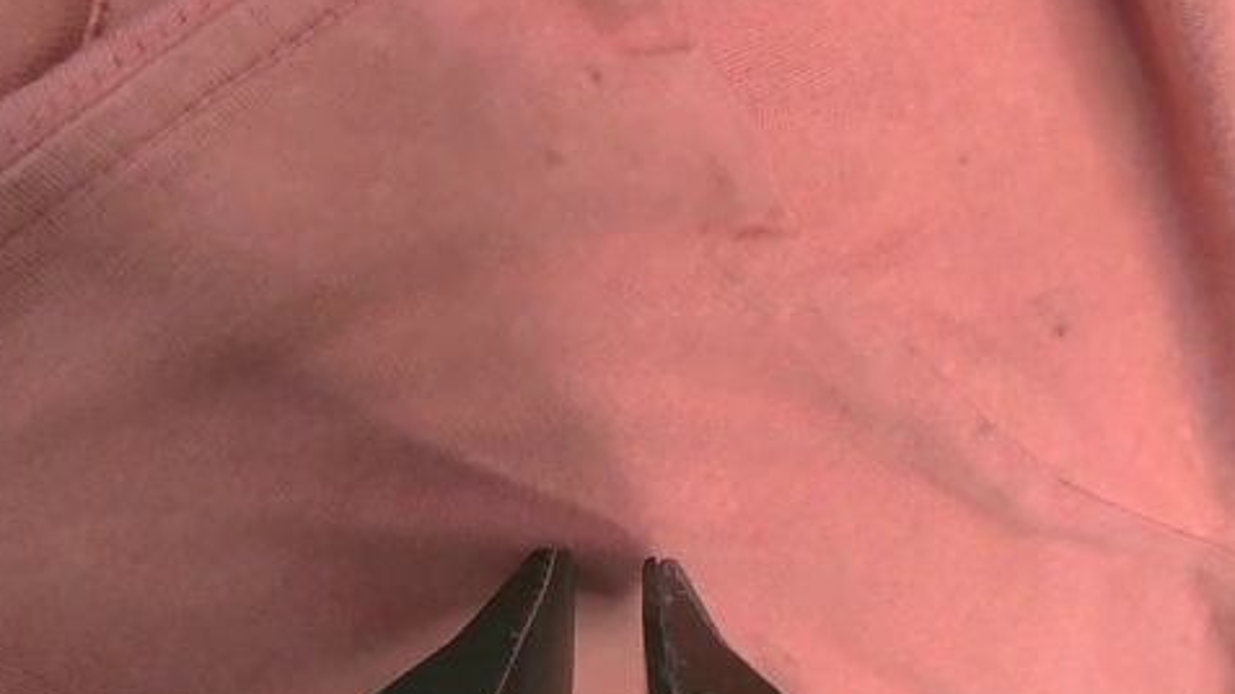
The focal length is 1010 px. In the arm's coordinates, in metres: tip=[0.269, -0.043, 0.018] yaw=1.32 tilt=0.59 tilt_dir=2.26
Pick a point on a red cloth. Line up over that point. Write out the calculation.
Red cloth: pixel (853, 167)
Going straight down, the gripper lands at: (590, 551)
Gap right in the image ≈ 0.043 m
Gap up in the image ≈ 0.055 m
Image right, in the arm's axes = (cos(yaw), sin(yaw)) = (cos(1.32), sin(1.32)) = (0.248, 0.969)
Image up, in the arm's axes = (-sin(yaw), cos(yaw)) = (-0.969, 0.248)
Move = gap right · image right + gap up · image up = 0.043 · (0.248, 0.969) + 0.055 · (-0.969, 0.248) = (-0.043, 0.055) m
Goal = tip + move = (0.269, -0.043) + (-0.043, 0.055) = (0.226, 0.012) m
Distance to move = √((-0.043)² + 0.055²) = 0.070 m
Lined up to begin with (within 0.02 m)? 0.070 ≥ 0.02, so no
